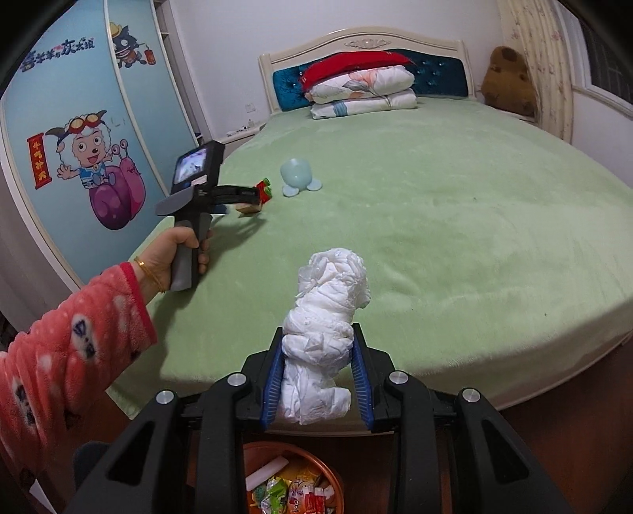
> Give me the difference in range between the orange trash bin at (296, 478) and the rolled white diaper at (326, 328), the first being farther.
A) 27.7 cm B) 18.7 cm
A
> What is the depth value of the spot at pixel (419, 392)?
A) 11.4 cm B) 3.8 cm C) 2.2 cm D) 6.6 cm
D
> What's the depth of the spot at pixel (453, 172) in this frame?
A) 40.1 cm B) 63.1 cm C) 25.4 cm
A
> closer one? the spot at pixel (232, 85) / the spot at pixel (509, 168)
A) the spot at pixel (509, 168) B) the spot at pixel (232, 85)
A
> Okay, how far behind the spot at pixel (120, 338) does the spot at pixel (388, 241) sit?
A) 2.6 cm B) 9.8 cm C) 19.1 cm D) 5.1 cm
B
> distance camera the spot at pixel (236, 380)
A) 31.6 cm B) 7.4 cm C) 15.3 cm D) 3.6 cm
B
